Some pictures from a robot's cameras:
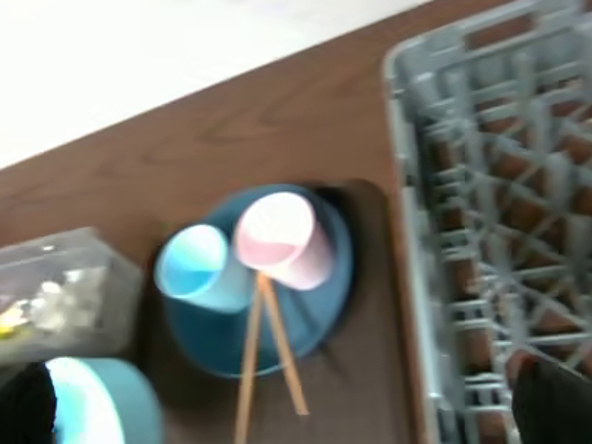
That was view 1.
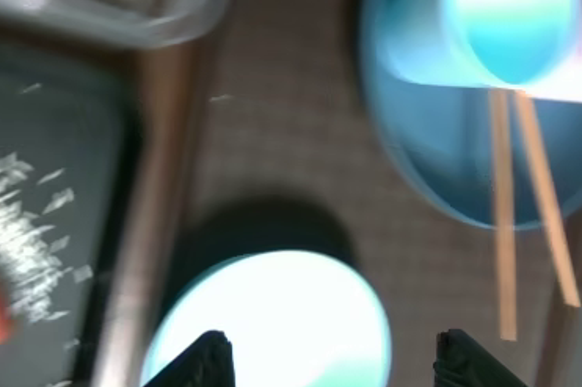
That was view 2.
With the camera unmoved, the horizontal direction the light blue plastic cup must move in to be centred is left.
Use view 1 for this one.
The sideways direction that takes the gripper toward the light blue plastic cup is left.
